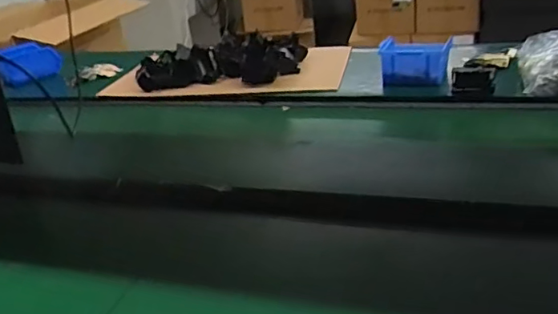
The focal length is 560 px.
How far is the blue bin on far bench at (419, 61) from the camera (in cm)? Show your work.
Endpoints: (378, 51), (449, 53)
True span: about 13.9 cm
Span in the image = sqrt((449 - 378)^2 + (53 - 51)^2) = 71 px
Depth = focal length * true span / span in the image = 560 * 13.9 / 71 = 109.6 cm
